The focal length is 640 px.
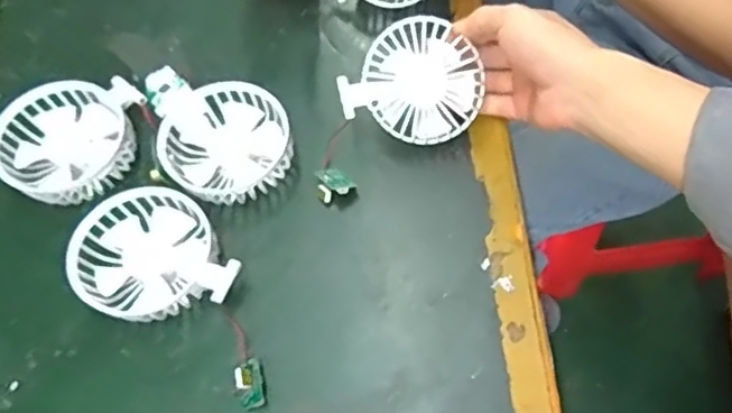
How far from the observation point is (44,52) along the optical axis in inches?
23.20

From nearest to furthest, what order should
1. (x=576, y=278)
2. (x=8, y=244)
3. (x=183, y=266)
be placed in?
(x=183, y=266)
(x=8, y=244)
(x=576, y=278)

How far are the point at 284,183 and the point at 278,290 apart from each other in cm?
8.6

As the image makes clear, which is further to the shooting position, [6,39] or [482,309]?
[6,39]

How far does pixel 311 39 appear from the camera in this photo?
564mm

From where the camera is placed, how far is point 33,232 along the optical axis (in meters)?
0.51

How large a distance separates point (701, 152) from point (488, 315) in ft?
0.57

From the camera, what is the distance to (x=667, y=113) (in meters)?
0.36

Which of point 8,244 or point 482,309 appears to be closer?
point 482,309

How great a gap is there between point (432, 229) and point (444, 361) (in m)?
0.10

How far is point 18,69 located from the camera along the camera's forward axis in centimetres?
58.2

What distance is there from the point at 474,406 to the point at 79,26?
452 mm

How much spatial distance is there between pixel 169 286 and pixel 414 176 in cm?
18.4

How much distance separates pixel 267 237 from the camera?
0.48 metres

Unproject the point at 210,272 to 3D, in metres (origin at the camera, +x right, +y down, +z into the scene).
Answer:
(-0.099, 0.045, 0.446)

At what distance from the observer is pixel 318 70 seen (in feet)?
1.81

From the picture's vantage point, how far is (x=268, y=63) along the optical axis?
55.8cm

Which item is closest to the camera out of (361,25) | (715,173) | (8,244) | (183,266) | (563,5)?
(715,173)

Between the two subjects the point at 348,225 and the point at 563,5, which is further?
the point at 563,5

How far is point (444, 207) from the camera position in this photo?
0.47m

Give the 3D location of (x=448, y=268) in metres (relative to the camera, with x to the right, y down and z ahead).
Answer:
(0.059, 0.044, 0.447)

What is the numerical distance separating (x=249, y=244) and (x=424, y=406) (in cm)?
17.0

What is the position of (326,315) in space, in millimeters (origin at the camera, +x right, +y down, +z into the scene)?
(-24, 75, 441)
